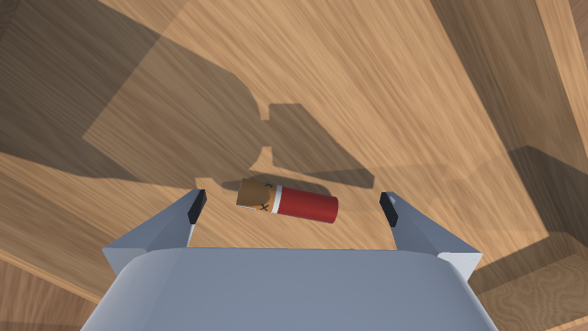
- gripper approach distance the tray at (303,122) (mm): 7
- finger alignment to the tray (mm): right by 5; up by 36
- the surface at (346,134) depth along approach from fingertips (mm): 8
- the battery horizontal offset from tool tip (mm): left by 3
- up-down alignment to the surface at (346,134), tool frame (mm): up by 30
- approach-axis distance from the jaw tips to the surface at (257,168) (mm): 6
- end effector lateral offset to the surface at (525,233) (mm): right by 140
